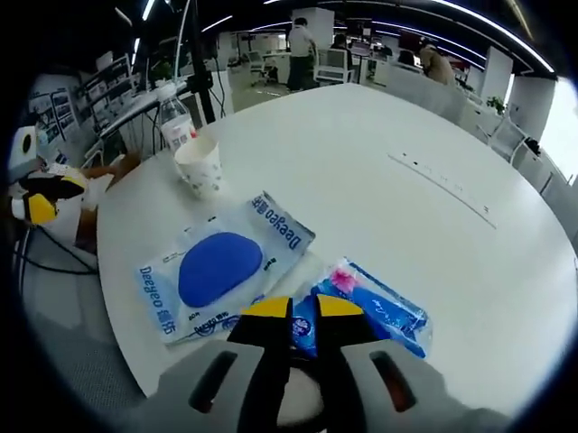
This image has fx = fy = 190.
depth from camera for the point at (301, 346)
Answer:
5.8 in
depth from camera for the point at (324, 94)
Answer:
25.4 in
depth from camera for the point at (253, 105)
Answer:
107.7 in
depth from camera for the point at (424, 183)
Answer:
11.9 in
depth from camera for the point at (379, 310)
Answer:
6.5 in
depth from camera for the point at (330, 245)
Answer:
8.9 in
